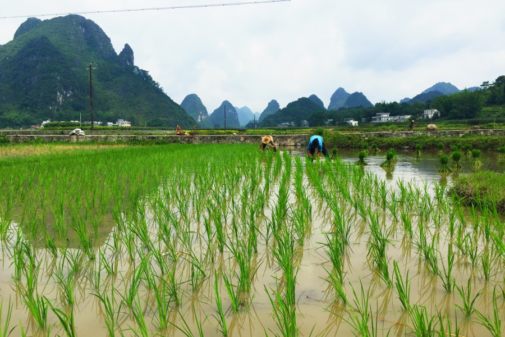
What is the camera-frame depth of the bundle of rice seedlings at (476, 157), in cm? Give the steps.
Edges: (476, 149), (477, 166)
Actual span parallel to the image plane ≈ 39.3 cm
Span in pixels = √((477 − 476)² + (166 − 149)²) = 17 px
Focal length ≈ 310 px
Depth = focal length × actual span / span in pixels = 310 × 39.3 / 17 = 716.6 cm
